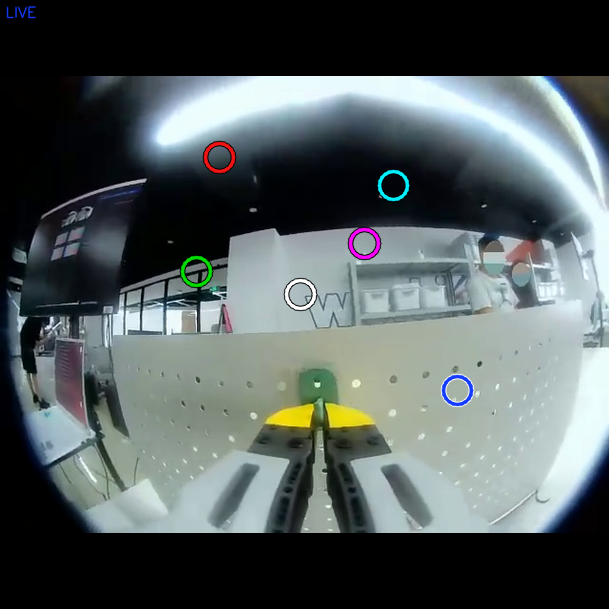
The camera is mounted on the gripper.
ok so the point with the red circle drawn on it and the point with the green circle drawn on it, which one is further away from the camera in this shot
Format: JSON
{"estimate": "point with the green circle drawn on it"}
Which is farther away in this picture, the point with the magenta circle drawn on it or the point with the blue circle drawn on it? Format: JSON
{"estimate": "point with the magenta circle drawn on it"}
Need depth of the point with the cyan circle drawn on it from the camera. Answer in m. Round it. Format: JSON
{"estimate_m": 2.0}
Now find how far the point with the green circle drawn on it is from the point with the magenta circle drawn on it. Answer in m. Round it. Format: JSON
{"estimate_m": 3.3}
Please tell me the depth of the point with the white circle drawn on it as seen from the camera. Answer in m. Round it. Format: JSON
{"estimate_m": 2.7}
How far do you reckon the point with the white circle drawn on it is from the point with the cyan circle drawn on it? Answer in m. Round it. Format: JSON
{"estimate_m": 1.9}
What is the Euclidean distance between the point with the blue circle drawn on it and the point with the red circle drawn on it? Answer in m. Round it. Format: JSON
{"estimate_m": 2.4}
